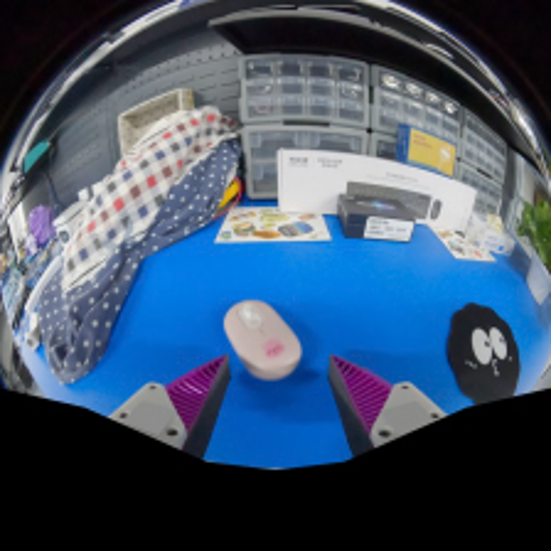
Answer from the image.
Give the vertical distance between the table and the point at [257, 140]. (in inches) approximately 6.3 in
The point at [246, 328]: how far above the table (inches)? approximately 1.1 in
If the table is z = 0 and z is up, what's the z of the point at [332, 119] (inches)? approximately 8.5 in
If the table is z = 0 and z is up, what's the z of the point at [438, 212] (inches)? approximately 1.8 in
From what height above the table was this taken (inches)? approximately 8.2 in
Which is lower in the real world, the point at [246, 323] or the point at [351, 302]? the point at [351, 302]
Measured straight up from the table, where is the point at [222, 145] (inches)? approximately 6.2 in
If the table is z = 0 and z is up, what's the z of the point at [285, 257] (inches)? approximately 0.0 in
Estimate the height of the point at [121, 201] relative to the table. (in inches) approximately 4.9 in
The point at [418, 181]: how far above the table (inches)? approximately 4.3 in
